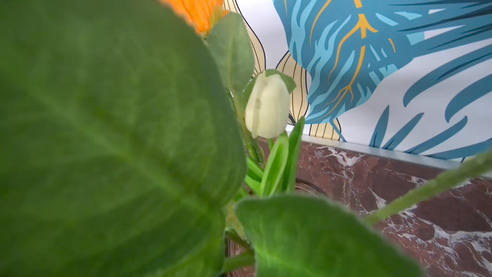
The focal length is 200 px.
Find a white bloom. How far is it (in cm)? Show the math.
Position in the image: (270, 118)
Endpoints: (247, 103), (289, 109)
Span in the image = √((289 - 247)² + (109 - 103)²) = 42 px
True span ≈ 2.8 cm
Distance = focal length × true span / span in the image = 200 × 2.8 / 42 = 13.3 cm
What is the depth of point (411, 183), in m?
0.373
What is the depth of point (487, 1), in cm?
24.4
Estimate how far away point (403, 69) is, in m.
0.335
